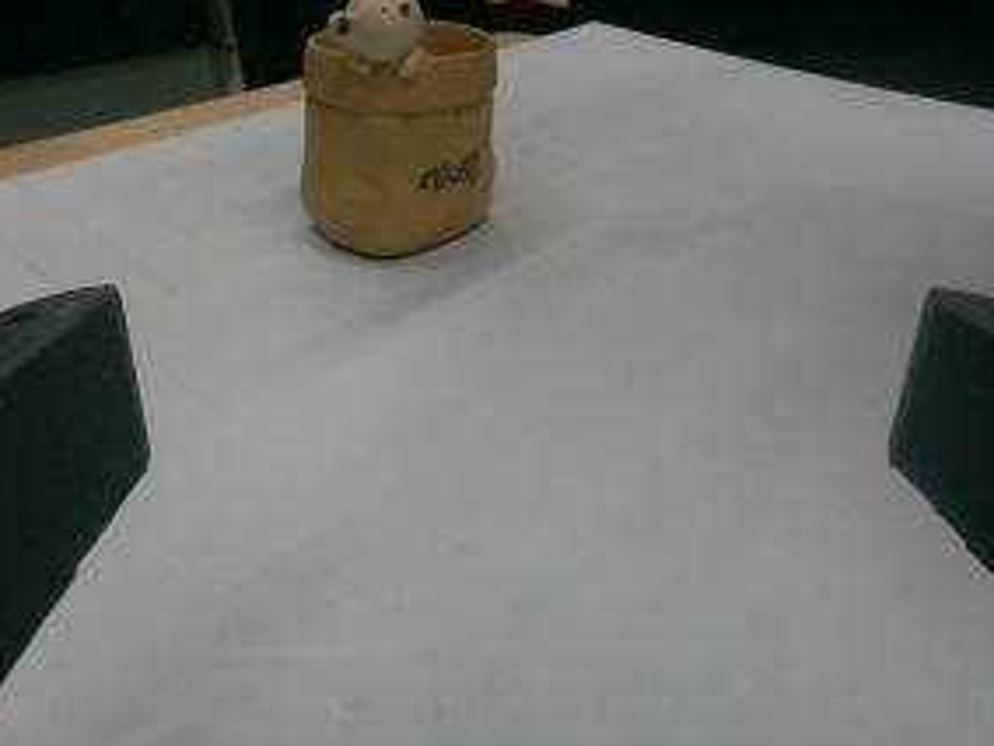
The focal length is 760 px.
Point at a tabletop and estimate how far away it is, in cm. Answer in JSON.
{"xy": [614, 520], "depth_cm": 20.2}
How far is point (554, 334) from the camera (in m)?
0.27
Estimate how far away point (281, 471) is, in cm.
21.3
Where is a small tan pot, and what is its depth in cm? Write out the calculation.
Location: (397, 148)
Edges: (306, 112), (491, 112)
Apparent size = 491 - 306 = 185 px
Actual size ~ 7.4 cm
Depth = focal length * actual size / apparent size = 760 * 7.4 / 185 = 30.4 cm
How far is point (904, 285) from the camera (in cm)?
31.2
